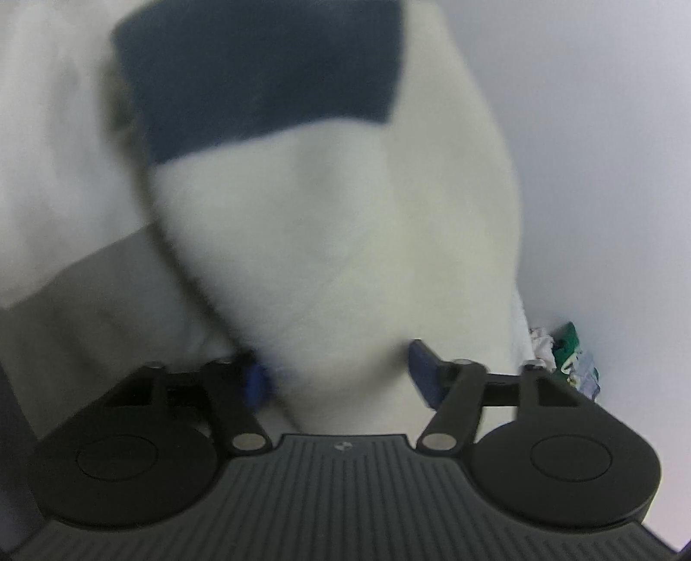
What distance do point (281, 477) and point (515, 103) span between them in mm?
855

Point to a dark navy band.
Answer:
(259, 78)

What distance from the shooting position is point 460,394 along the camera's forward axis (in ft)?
0.258

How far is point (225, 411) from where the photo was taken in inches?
2.76

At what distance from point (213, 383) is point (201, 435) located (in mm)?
25

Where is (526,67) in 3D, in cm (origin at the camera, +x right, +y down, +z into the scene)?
(43.6, -49.0, 57.2)

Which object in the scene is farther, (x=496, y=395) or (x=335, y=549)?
(x=496, y=395)

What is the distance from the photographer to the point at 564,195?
2.437ft

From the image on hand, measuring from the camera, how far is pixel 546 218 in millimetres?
793

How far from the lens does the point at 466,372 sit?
0.092 m

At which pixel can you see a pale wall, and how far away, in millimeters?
(605, 173), 677 millimeters

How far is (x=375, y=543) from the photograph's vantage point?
0.036 metres

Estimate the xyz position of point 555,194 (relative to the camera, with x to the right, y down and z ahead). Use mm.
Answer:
(588, -216, 749)

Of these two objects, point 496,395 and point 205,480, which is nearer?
point 205,480

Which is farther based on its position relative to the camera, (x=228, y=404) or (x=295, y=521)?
(x=228, y=404)

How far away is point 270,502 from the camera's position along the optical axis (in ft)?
0.142

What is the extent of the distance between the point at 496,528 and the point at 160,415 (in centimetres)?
7.4

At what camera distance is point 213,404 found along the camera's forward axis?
73 mm
